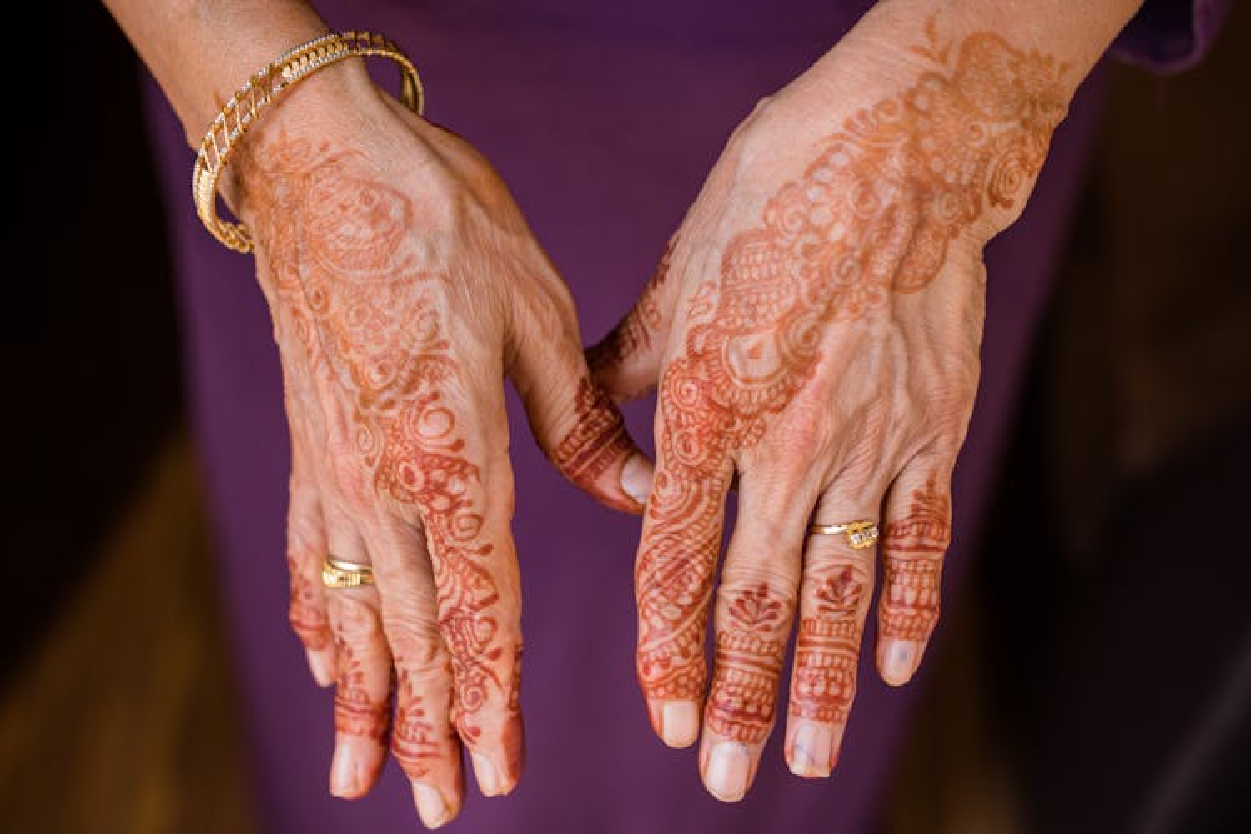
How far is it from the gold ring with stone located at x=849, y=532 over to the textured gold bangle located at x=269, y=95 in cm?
18.5 centimetres.

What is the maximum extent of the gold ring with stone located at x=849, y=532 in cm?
1.8 centimetres.

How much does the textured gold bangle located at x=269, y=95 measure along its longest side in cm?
6.2 centimetres.

